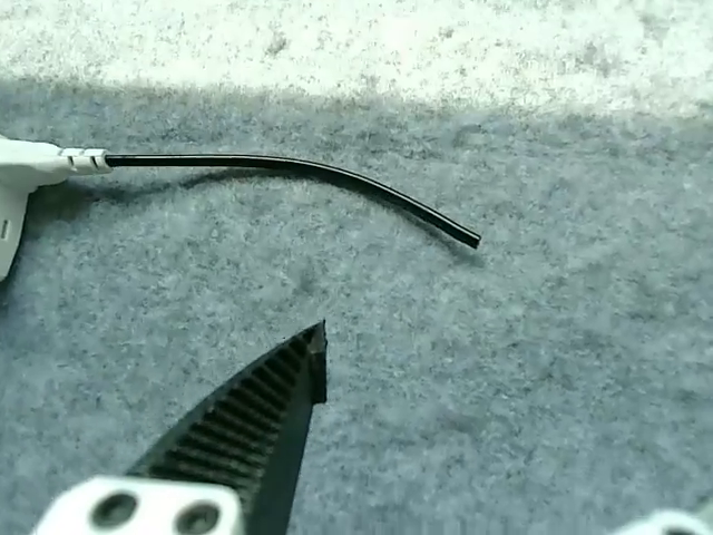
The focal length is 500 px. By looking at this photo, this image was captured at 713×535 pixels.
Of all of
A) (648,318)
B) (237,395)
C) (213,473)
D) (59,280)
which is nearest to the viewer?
(213,473)

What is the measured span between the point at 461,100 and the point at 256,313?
0.319ft

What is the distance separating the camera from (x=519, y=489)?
14.1 cm

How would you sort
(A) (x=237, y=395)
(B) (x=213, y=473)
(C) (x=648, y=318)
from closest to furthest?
(B) (x=213, y=473), (A) (x=237, y=395), (C) (x=648, y=318)

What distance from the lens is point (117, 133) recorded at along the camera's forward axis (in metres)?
0.18

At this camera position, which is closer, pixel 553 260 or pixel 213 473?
pixel 213 473

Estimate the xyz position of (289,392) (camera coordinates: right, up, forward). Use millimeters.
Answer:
(-14, -26, 105)

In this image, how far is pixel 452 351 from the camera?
150 mm

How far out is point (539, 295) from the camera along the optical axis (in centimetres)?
14.9

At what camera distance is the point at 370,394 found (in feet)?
0.49

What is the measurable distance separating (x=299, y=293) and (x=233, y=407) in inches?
2.58

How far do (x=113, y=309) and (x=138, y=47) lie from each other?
100mm

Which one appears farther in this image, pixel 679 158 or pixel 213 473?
pixel 679 158

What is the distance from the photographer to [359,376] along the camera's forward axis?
152mm

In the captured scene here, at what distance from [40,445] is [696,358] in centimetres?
20.2

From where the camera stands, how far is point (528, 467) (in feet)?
0.46

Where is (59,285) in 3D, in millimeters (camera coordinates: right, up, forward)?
(-103, -6, 175)

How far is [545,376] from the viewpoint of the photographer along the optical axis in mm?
145

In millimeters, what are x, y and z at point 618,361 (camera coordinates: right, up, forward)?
(74, -26, 143)

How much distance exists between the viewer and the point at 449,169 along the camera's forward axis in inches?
6.41

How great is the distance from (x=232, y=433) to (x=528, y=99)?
0.14 m
